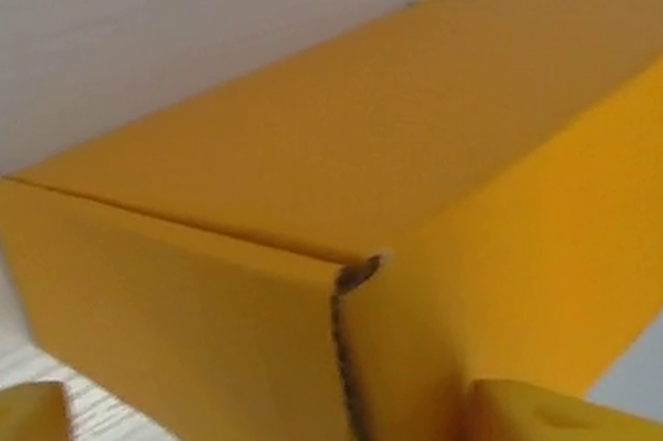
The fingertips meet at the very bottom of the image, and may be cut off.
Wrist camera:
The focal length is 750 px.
What's the planar correction from the current tool axis to the paper box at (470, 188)?
[1] 26 mm to the left / 27 mm up [2] 26 mm to the right / 27 mm down [3] 26 mm to the right / 27 mm up [4] 26 mm to the left / 27 mm down
3
Distance from the jaw tips to the paper box along the approach axis, in mm?
12 mm
